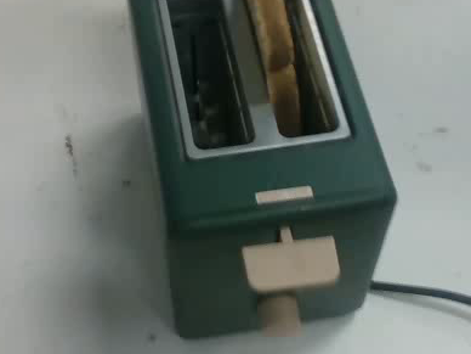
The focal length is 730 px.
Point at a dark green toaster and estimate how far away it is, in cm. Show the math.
Position in the image: (262, 174)
Edges: (155, 153), (372, 122)
Apparent span = √((372 − 155)² + (153 − 122)²) = 219 px
Real span ≈ 12.2 cm
Depth = focal length × real span ÷ apparent span = 730 × 12.2 ÷ 219 = 40.7 cm
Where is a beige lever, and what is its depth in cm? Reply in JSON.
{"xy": [293, 264], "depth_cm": 38.9}
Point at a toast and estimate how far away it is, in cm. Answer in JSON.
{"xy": [270, 27], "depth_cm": 39.4}
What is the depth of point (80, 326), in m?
0.53
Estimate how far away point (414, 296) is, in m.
0.54
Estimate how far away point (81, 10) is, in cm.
67.2
